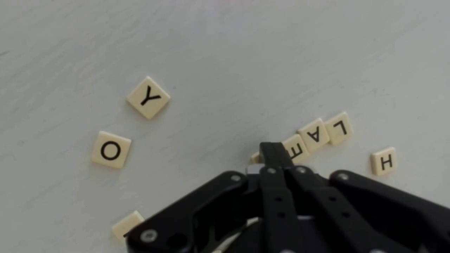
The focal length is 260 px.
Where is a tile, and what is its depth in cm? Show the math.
Location: (147, 97)
Opposite edges: (136, 87), (160, 109)
Size in pixels = √((160 - 136)² + (109 - 87)²) = 33 px
Real size ≈ 1.9 cm
Depth = focal length × real size / size in pixels = 260 × 1.9 / 33 = 15.0 cm
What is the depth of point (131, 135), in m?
0.16
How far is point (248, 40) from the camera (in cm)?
16.2
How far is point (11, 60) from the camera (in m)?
0.14
